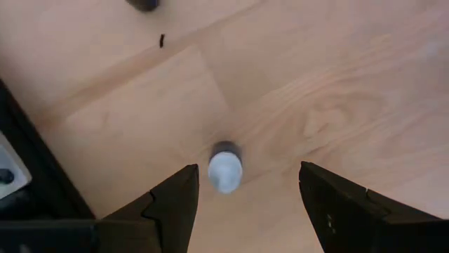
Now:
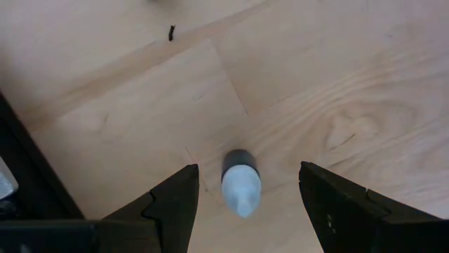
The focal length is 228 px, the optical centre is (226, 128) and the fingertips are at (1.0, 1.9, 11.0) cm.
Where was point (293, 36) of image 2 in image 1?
[270, 39]
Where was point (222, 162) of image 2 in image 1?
[210, 153]
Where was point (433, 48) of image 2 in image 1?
[394, 45]
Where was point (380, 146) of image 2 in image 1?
[351, 134]
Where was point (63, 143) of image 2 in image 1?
[69, 142]
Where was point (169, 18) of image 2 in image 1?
[159, 27]
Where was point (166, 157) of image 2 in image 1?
[162, 152]
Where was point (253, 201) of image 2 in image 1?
[234, 181]
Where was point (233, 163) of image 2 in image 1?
[219, 152]
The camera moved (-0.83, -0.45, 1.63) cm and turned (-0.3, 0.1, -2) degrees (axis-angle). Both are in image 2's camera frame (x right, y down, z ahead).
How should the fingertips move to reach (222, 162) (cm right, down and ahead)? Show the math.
Match in image 1: (210, 153)
Lens distortion: small
Corrected for the turn = (210, 153) rotated by (0.3, -0.1, 2) degrees = (209, 151)
Disparity in x = 209 - 222 = -13 px
Pixels from centre = 209 - 226 = -17 px
Depth = (focal length × move right - pixels from centre × move ahead) / disparity = (228 × (-0.83) - (-17) × 1.63) / (-13) = (-189.24 - (-27.71)) / (-13) = -161.53 / (-13) = 12.4 cm
Right of the camera = (x - centre x) × depth / focal length = (222 - 226) × 12.4 / 228 = -0.2 cm
Down from the camera = (y - centre y) × depth / focal length = (162 - 128) × 12.4 / 228 = 1.8 cm
From the fingertips = (right, down, depth) - fingertips = (-0.2, 1.8, 12.4) - (1.0, 1.9, 11.0) = (-1.2, -0.1, 1.4) cm
Between the fingers? maybe
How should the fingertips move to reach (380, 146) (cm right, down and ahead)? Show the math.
Match in image 1: (351, 134)
Lens distortion: small
Corrected for the turn = (351, 134) rotated by (0.3, -0.1, 2) degrees = (350, 137)
Disparity in x = 350 - 380 = -30 px
Pixels from centre = 350 - 226 = 124 px
Depth = (focal length × move right - pixels from centre × move ahead) / disparity = (228 × (-0.83) - 124 × 1.63) / (-30) = (-189.24 - 202.12) / (-30) = -391.36 / (-30) = 13.0 cm
Right of the camera = (x - centre x) × depth / focal length = (380 - 226) × 13.0 / 228 = 8.8 cm
Down from the camera = (y - centre y) × depth / focal length = (146 - 128) × 13.0 / 228 = 1.0 cm
From the fingertips = (right, down, depth) - fingertips = (8.8, 1.0, 13.0) - (1.0, 1.9, 11.0) = (7.8, -0.9, 2.0) cm
Between the fingers? no
